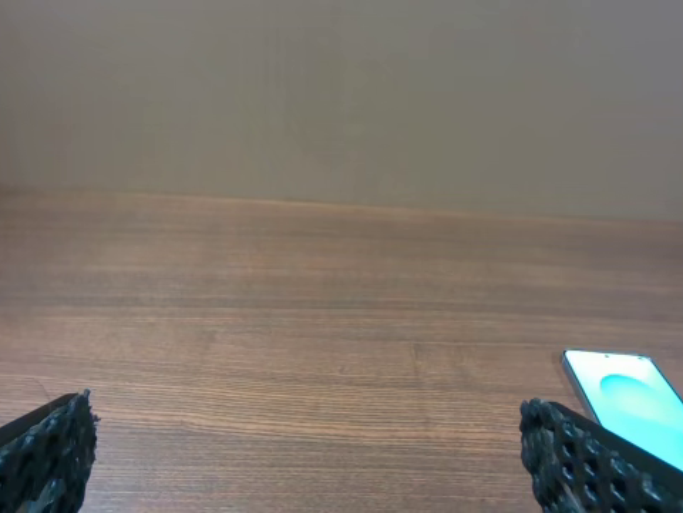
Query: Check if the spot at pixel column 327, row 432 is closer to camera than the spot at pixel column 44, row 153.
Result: yes
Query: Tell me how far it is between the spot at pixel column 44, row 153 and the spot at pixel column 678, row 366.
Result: 74.3 cm
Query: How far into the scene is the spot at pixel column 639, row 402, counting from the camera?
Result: 33.8 cm
